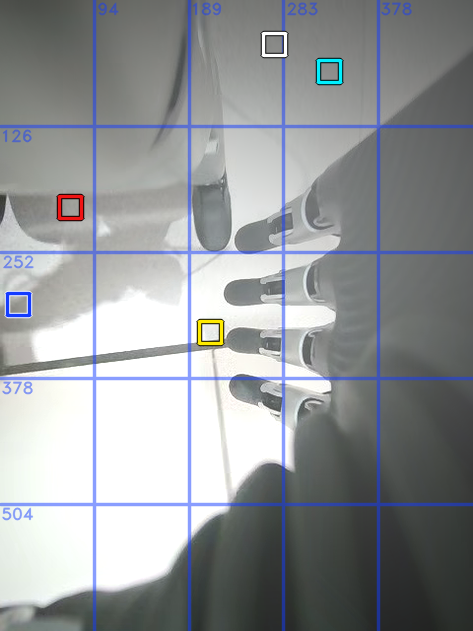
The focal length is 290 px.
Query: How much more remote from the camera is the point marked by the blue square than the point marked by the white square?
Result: Around 8.7 cm.
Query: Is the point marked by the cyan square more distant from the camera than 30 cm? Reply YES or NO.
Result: YES.
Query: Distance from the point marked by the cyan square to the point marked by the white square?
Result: Around 9.9 cm.
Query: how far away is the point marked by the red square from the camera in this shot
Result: Around 50.0 cm.
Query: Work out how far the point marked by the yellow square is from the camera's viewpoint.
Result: Around 59.8 cm.
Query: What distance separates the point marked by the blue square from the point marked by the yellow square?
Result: Around 35.9 cm.
